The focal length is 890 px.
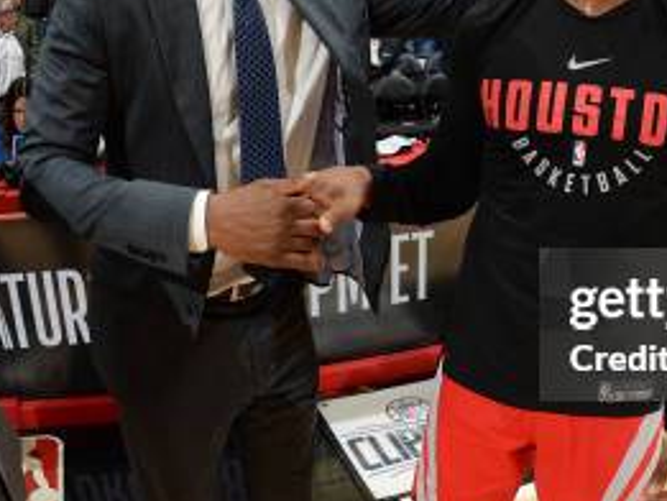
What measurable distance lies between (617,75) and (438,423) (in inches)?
31.9

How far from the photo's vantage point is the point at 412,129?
5370mm

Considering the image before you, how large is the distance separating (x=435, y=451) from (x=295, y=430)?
0.32m

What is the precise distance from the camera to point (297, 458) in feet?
6.78

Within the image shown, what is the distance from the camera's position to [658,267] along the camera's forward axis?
1583 millimetres

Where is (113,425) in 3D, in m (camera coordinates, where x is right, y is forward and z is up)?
(-0.81, 3.47, -0.64)

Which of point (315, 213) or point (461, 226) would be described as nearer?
point (315, 213)

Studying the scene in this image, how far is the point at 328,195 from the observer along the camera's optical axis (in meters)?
1.42

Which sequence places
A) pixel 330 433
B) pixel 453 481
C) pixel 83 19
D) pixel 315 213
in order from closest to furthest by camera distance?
pixel 315 213 < pixel 83 19 < pixel 453 481 < pixel 330 433

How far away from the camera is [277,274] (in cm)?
183

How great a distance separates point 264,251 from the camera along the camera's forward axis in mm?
1240

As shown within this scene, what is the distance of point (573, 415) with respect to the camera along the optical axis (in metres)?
1.66

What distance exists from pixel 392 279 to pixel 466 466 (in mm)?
1756

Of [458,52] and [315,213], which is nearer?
[315,213]

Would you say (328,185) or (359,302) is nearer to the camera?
(328,185)

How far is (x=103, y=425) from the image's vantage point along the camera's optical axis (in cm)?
348

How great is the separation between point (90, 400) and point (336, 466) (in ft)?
3.16

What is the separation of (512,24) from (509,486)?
37.0 inches

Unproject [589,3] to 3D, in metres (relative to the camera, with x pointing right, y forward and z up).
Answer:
(0.44, 1.46, 0.42)

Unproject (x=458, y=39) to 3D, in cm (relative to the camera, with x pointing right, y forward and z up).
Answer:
(23, 159, 39)

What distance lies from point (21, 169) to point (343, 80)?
0.60m

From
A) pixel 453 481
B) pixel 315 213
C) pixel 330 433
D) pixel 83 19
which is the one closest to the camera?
pixel 315 213

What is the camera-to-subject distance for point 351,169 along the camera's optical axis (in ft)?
4.96
